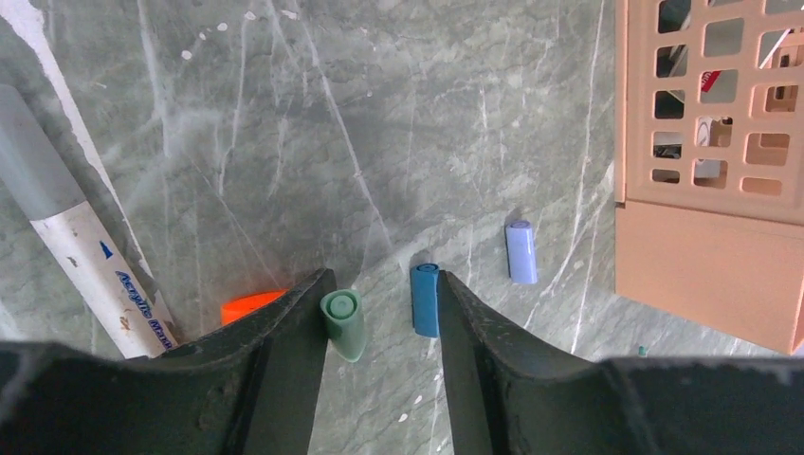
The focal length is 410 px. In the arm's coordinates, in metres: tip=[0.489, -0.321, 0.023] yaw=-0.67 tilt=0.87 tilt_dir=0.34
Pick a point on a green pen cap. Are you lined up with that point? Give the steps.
Green pen cap: at (342, 324)
Spot straight below the gripper: (365, 268)
Gap right in the image ≈ -0.024 m
Gap up in the image ≈ -0.007 m
Image right, in the arm's axes = (cos(yaw), sin(yaw)) = (cos(-0.67), sin(-0.67)) = (0.784, -0.621)
Image up, in the arm's axes = (-sin(yaw), cos(yaw)) = (0.621, 0.784)
Move = gap right × image right + gap up × image up = -0.024 × (0.784, -0.621) + (-0.007) × (0.621, 0.784) = (-0.023, 0.009) m
Goal = tip + move = (0.489, -0.321) + (-0.023, 0.009) = (0.466, -0.312) m
Distance to move = √((-0.023)² + 0.009²) = 0.025 m
Lined up (within 0.02 m)? 0.025 ≥ 0.02, so no
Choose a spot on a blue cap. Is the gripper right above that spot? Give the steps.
Blue cap: at (426, 300)
Spot straight below the gripper: (365, 268)
Gap right in the image ≈ 0.024 m
Gap up in the image ≈ -0.016 m
Image right, in the arm's axes = (cos(yaw), sin(yaw)) = (cos(-0.67), sin(-0.67)) = (0.784, -0.621)
Image up, in the arm's axes = (-sin(yaw), cos(yaw)) = (0.621, 0.784)
Move = gap right × image right + gap up × image up = 0.024 × (0.784, -0.621) + (-0.016) × (0.621, 0.784) = (0.009, -0.027) m
Goal = tip + move = (0.489, -0.321) + (0.009, -0.027) = (0.498, -0.348) m
Distance to move = √(0.009² + (-0.027)²) = 0.028 m
Lined up (within 0.02 m)? 0.028 ≥ 0.02, so no
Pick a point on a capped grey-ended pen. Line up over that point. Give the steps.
Capped grey-ended pen: at (66, 237)
Spot straight below the gripper: (365, 268)
Gap right in the image ≈ -0.090 m
Gap up in the image ≈ 0.023 m
Image right, in the arm's axes = (cos(yaw), sin(yaw)) = (cos(-0.67), sin(-0.67)) = (0.784, -0.621)
Image up, in the arm's axes = (-sin(yaw), cos(yaw)) = (0.621, 0.784)
Move = gap right × image right + gap up × image up = -0.090 × (0.784, -0.621) + 0.023 × (0.621, 0.784) = (-0.056, 0.074) m
Goal = tip + move = (0.489, -0.321) + (-0.056, 0.074) = (0.433, -0.247) m
Distance to move = √((-0.056)² + 0.074²) = 0.093 m
Lined up to begin with (within 0.02 m)? 0.093 ≥ 0.02, so no
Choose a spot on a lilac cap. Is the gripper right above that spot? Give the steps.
Lilac cap: at (520, 252)
Spot straight below the gripper: (365, 268)
Gap right in the image ≈ 0.079 m
Gap up in the image ≈ -0.002 m
Image right, in the arm's axes = (cos(yaw), sin(yaw)) = (cos(-0.67), sin(-0.67)) = (0.784, -0.621)
Image up, in the arm's axes = (-sin(yaw), cos(yaw)) = (0.621, 0.784)
Move = gap right × image right + gap up × image up = 0.079 × (0.784, -0.621) + (-0.002) × (0.621, 0.784) = (0.061, -0.051) m
Goal = tip + move = (0.489, -0.321) + (0.061, -0.051) = (0.550, -0.372) m
Distance to move = √(0.061² + (-0.051)²) = 0.080 m
Lined up (within 0.02 m)? 0.080 ≥ 0.02, so no
